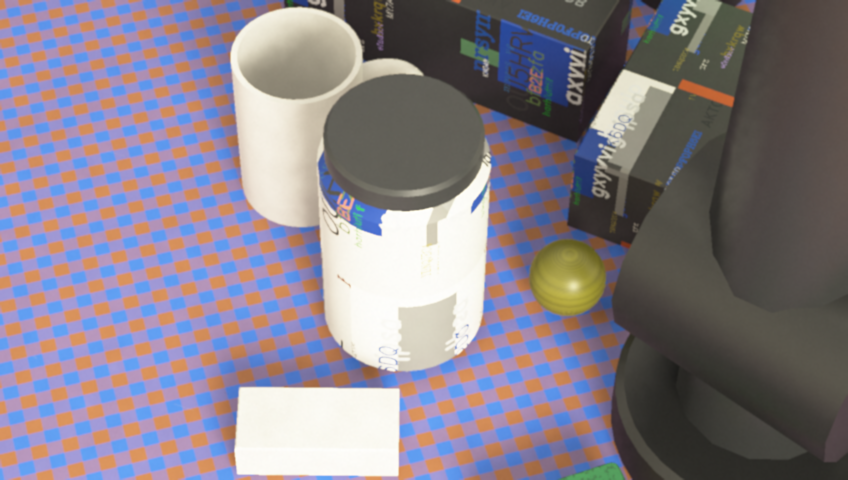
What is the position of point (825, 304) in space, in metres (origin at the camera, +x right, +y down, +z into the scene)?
(0.172, 0.028, 0.891)

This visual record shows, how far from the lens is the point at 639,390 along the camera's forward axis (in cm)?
101.1

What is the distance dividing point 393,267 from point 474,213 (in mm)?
46

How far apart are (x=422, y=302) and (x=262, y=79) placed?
0.570 feet

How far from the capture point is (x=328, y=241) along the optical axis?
1.003m

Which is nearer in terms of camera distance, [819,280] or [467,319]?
[819,280]

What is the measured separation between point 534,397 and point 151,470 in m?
0.195

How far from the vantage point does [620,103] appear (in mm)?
1091

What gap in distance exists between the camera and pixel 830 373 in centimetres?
88.9

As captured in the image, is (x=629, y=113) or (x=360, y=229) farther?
(x=629, y=113)

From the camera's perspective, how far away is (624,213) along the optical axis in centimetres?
108.7

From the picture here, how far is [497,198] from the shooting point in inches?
44.44

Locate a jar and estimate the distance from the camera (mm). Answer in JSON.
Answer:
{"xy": [403, 221], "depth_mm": 958}

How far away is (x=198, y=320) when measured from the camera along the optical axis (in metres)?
1.077

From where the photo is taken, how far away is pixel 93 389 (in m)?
1.050

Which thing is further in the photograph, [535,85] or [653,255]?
[535,85]

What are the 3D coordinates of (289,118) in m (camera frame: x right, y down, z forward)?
(-0.068, -0.061, 1.046)

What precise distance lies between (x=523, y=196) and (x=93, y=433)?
0.267 m

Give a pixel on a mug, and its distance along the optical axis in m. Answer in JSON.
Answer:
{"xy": [287, 127], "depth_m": 1.051}
